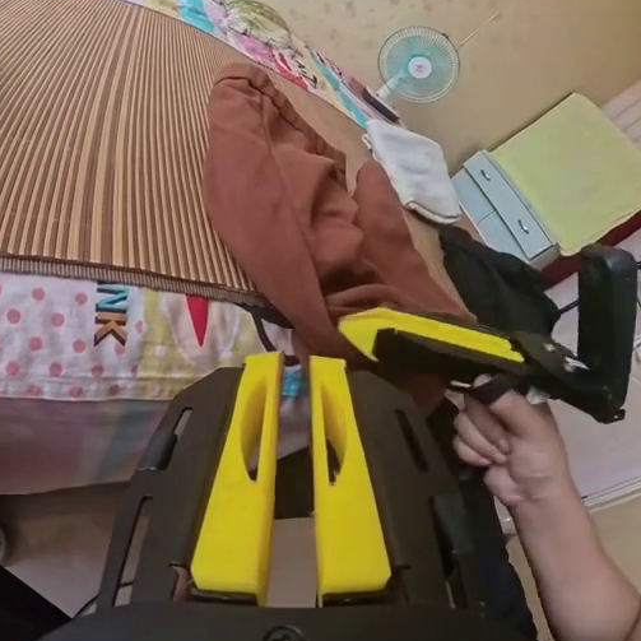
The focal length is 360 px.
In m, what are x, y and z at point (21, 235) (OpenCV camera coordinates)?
(-0.236, -0.076, 0.224)

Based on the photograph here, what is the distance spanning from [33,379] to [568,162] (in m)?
3.097

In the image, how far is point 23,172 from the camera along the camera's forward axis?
0.251m

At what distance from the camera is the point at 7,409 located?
0.212 m

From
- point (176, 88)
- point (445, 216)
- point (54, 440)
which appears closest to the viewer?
point (54, 440)

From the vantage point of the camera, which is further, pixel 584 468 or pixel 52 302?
pixel 584 468

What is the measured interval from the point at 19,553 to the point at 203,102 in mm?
999

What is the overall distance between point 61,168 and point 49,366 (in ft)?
0.661

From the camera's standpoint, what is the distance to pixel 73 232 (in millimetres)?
259

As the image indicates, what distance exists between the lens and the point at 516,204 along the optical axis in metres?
2.329

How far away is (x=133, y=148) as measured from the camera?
1.210 ft

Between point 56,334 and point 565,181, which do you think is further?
point 565,181

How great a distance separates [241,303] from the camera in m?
0.353

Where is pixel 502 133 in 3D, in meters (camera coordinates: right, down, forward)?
(1.433, -1.504, 2.460)

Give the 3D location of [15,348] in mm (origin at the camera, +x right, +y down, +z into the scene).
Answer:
(-219, 14, 202)

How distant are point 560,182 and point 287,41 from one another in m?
2.089

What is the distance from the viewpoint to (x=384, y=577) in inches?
2.25

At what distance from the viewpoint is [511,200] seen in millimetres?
2355

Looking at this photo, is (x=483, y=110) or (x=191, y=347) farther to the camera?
(x=483, y=110)

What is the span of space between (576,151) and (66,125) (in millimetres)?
3030

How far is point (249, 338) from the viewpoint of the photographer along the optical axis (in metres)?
0.347

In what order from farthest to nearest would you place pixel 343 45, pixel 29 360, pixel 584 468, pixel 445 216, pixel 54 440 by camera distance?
pixel 584 468
pixel 343 45
pixel 445 216
pixel 54 440
pixel 29 360

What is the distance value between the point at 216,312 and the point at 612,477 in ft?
9.834
